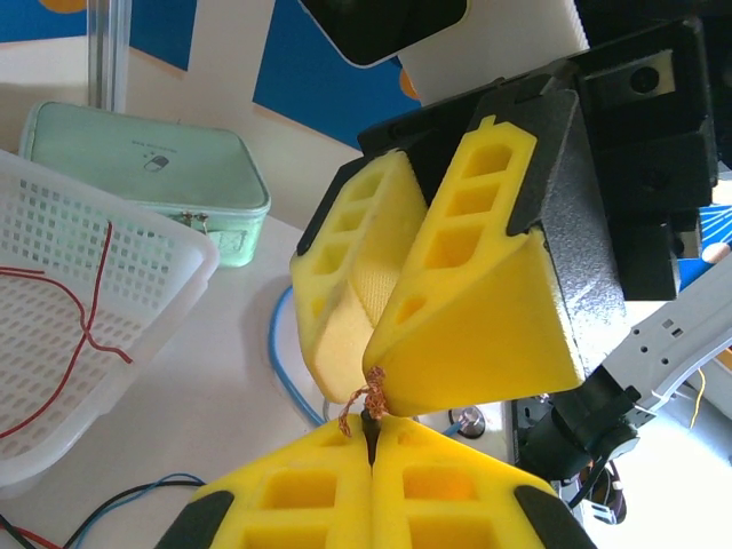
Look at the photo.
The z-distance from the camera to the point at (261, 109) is 69.5 cm.
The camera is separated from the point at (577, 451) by 43.9 cm.
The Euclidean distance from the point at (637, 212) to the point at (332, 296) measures 8.3 cm.
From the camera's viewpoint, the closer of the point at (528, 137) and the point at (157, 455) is the point at (528, 137).
